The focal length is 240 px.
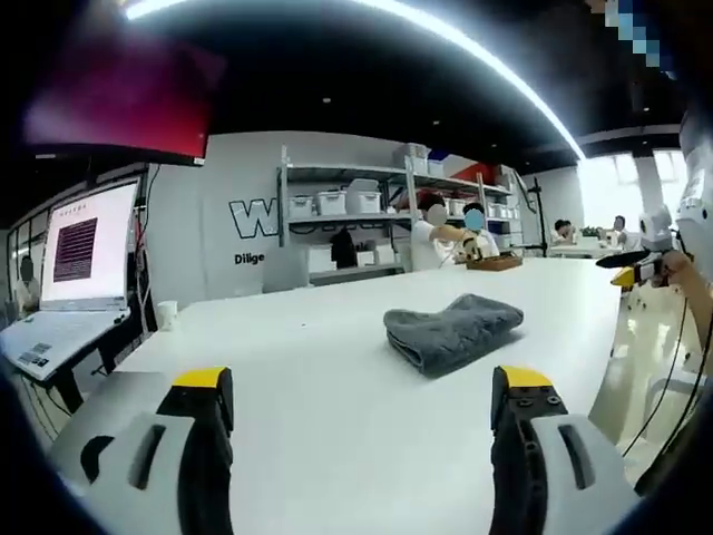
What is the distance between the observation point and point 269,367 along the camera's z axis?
37.2cm

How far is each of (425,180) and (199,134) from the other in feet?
10.222

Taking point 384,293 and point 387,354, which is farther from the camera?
point 384,293

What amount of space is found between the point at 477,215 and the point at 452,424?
7.830 feet

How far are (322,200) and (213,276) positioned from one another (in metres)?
1.566

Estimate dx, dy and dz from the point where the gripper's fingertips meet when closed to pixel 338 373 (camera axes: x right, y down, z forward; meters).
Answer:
(-0.034, 0.120, 0.224)

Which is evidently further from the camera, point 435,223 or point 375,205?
point 375,205

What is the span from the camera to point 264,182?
2646 mm

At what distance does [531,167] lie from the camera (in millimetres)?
4380

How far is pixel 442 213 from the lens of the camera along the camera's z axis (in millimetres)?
1860

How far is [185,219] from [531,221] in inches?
256.81

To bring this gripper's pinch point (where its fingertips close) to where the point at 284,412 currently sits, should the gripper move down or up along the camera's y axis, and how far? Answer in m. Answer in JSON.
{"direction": "down", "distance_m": 0.134}

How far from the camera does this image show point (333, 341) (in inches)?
18.95

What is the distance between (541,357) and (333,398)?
1.097 feet

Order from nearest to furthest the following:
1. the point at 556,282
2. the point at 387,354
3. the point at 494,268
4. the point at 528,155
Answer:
the point at 387,354 < the point at 556,282 < the point at 494,268 < the point at 528,155

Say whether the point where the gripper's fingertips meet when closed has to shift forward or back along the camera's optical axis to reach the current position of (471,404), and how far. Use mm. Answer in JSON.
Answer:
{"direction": "forward", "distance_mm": 106}

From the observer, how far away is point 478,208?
2200 millimetres

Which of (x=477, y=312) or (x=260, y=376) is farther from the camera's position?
(x=477, y=312)

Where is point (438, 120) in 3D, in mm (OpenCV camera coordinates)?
(1207, -2281, 3048)

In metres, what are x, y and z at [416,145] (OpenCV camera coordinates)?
(0.752, -1.662, 2.876)

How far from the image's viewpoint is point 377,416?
0.238 meters

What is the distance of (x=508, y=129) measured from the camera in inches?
123.17

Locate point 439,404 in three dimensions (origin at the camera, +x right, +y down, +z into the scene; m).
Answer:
(0.096, 0.168, 0.244)

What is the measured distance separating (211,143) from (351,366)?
3200mm

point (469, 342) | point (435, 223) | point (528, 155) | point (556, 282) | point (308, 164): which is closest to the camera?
point (469, 342)

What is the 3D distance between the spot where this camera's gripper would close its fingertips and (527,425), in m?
0.094

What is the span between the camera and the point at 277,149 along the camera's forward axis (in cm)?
269.6
